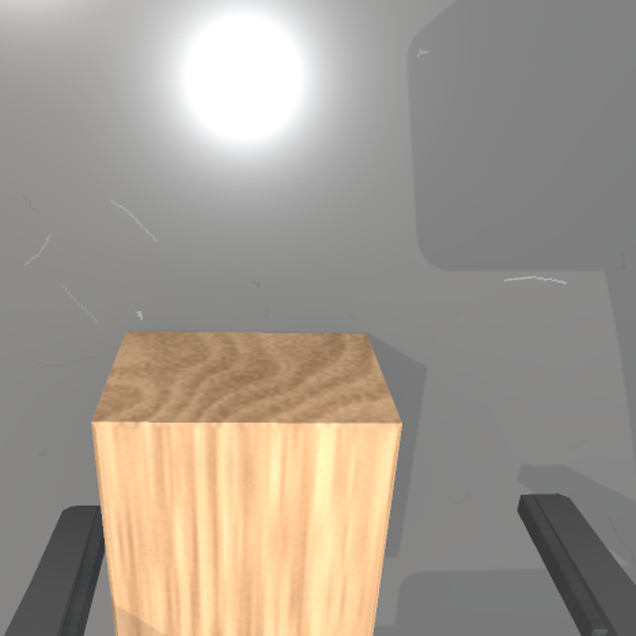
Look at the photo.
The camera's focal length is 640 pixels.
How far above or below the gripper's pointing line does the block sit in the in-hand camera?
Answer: 2.0 cm up
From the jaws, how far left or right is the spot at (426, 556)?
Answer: 2.8 cm right
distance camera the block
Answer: about 9.6 cm
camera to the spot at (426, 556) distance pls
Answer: about 14.4 cm
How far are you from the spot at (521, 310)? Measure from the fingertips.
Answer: about 5.3 cm
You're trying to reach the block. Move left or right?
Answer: left
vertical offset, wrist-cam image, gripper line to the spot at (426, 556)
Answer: 2.7 cm down
